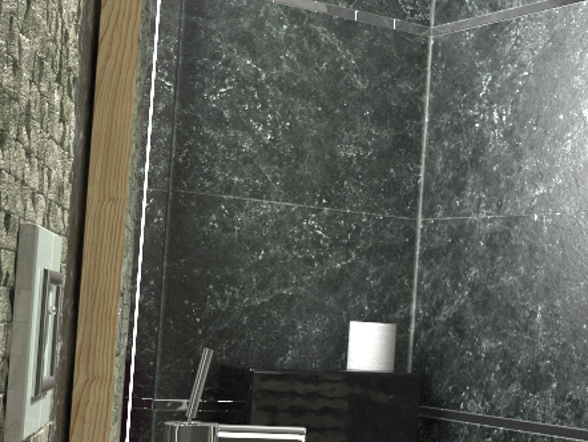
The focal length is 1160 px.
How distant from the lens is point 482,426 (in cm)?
313

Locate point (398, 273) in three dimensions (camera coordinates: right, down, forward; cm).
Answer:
(30, 15, 344)

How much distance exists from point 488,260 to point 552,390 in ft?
1.46

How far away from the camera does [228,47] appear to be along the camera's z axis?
3.28 meters

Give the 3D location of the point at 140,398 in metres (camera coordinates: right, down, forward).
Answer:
(-0.17, 0.21, 1.41)

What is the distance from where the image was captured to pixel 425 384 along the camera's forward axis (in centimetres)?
337

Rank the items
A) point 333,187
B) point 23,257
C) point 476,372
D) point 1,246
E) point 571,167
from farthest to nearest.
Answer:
point 333,187 > point 476,372 > point 571,167 > point 23,257 > point 1,246

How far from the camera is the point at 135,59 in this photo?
112cm

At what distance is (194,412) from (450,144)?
2142 mm

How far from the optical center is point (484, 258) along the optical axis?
319 centimetres

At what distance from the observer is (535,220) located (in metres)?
3.03

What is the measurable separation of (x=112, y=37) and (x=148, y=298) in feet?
1.34

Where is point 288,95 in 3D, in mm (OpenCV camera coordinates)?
(-9, -347, 3339)

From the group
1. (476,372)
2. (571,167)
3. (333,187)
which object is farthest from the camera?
(333,187)

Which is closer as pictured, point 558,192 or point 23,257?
point 23,257

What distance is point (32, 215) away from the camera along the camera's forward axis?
0.78 meters

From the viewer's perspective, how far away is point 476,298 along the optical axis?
3.21m

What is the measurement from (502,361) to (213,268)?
0.81 m

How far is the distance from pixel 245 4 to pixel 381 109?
1.56 ft

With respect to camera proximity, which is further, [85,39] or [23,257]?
[85,39]

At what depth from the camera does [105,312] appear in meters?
1.10

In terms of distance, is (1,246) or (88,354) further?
(88,354)

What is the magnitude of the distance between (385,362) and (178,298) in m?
0.57
